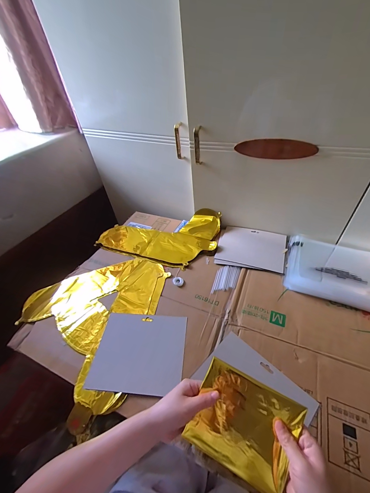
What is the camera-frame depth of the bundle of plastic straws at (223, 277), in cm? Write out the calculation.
Edges: (211, 293), (240, 268)
Physical size across the line of sight ≈ 10.7 cm
Size in the image = √((240 - 211)² + (293 - 268)²) = 38 px
Focal length ≈ 210 px
Distance = focal length × physical size / size in the image = 210 × 10.7 / 38 = 59.1 cm
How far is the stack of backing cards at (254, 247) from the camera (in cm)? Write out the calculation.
Edges: (218, 243), (284, 254)
Physical size across the line of sight ≈ 21.0 cm
Size in the image = √((284 - 218)² + (254 - 243)²) = 67 px
Distance = focal length × physical size / size in the image = 210 × 21.0 / 67 = 65.8 cm
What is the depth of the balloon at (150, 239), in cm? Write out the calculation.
Edges: (96, 243), (220, 219)
Physical size across the line of sight ≈ 42.9 cm
Size in the image = √((220 - 96)² + (243 - 219)²) = 126 px
Distance = focal length × physical size / size in the image = 210 × 42.9 / 126 = 71.5 cm
